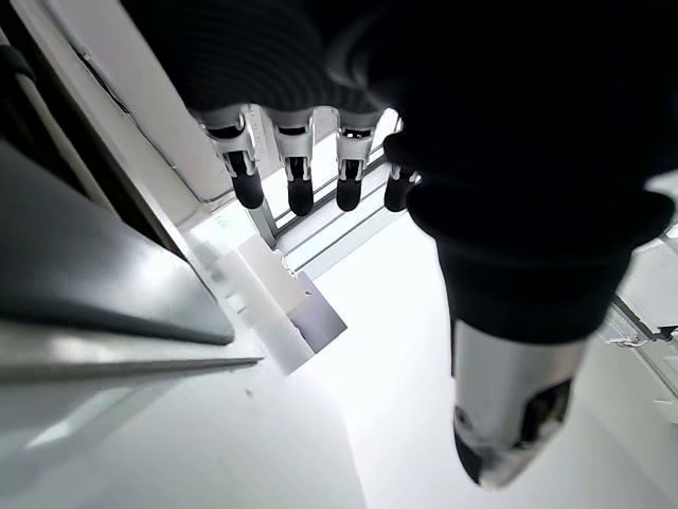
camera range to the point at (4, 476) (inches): 1.5
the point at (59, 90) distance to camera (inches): 6.8
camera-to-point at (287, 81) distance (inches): 2.8
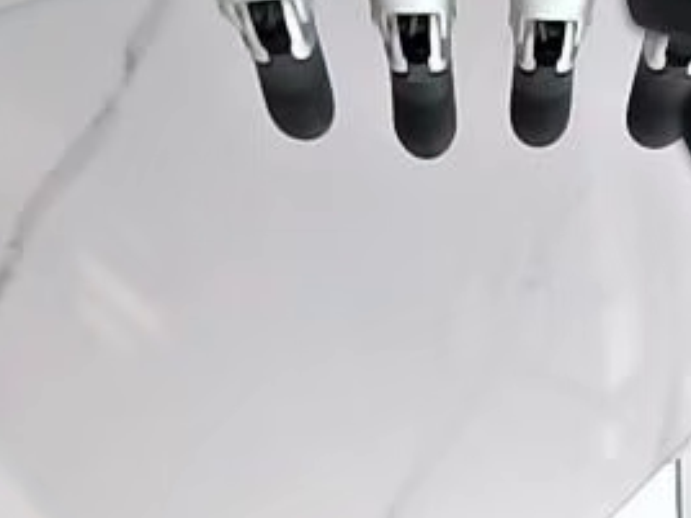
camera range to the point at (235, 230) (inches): 24.6
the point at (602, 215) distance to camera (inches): 33.9
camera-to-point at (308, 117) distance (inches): 6.9
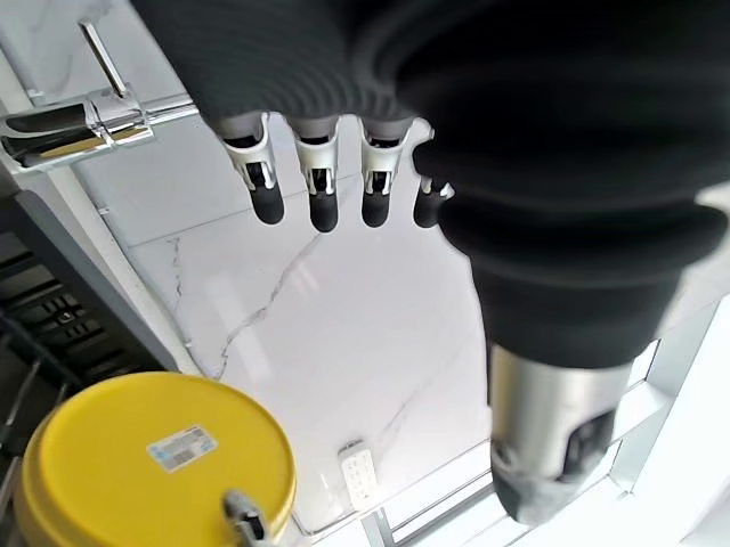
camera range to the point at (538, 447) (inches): 2.8
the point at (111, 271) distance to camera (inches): 15.4
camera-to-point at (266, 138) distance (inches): 5.1
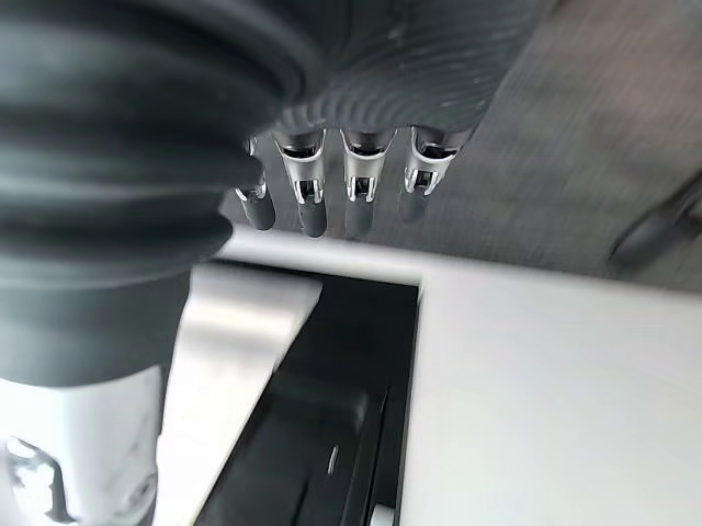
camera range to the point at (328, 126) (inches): 4.1
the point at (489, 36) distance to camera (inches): 2.7
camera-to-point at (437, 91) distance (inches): 3.3
